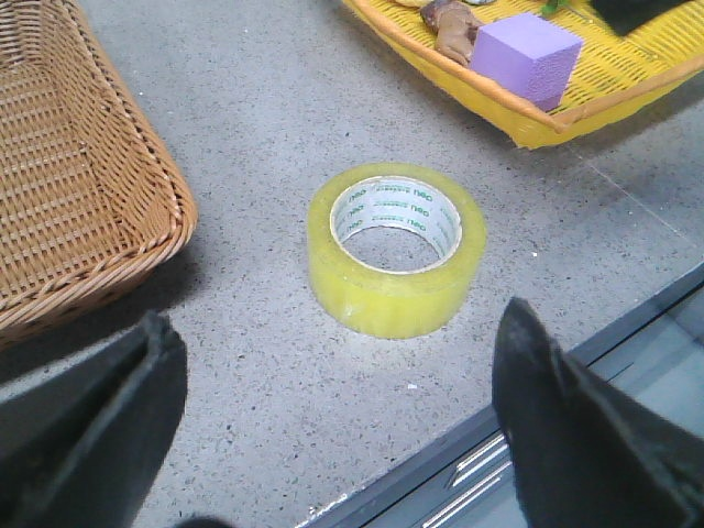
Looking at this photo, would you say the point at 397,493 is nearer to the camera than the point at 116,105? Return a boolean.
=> True
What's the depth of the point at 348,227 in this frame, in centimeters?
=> 37.7 centimeters.
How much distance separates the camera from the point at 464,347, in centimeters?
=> 33.3 centimeters.
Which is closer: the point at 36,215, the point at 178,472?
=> The point at 178,472.
